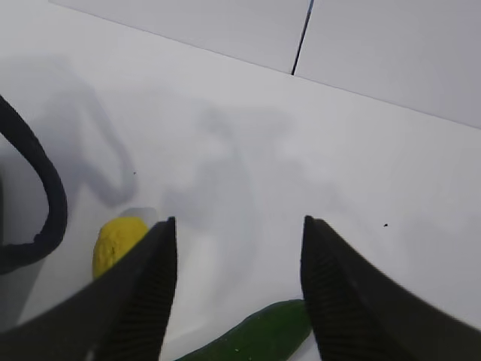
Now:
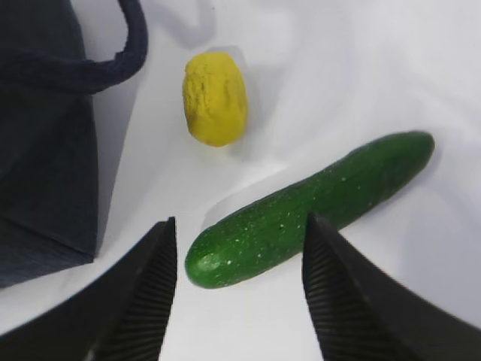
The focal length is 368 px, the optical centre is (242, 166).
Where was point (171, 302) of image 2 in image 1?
on the gripper
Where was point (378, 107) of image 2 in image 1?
[272, 272]
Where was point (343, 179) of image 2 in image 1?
[236, 350]
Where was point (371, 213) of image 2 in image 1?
out of view
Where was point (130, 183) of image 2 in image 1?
hidden
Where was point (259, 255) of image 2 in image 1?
out of view
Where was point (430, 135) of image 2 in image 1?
hidden
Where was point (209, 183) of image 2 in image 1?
hidden
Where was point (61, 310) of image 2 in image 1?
on the gripper
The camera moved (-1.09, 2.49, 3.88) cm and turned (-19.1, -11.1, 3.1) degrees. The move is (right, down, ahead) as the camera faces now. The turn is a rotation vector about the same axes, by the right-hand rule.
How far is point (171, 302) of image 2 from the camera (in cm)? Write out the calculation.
In image 1: it moves with the camera, so can't triangulate
Depth by eye ≈ 11.4 cm
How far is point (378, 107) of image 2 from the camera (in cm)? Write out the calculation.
In image 1: (272, 272)
Lens distortion: small
Corrected for the turn = (272, 272) rotated by (19.1, 11.1, -3.1) degrees = (346, 144)
Shift in y = 144 - 107 = 37 px
Pixels from centre = 144 - 166 = -22 px
Depth = (focal length * move down - pixels from centre * move ahead) / shift = (368 * 2.49 - (-22) * 3.88) / 37 = (916.32 - (-85.36)) / 37 = 1001.68 / 37 = 27.1 cm
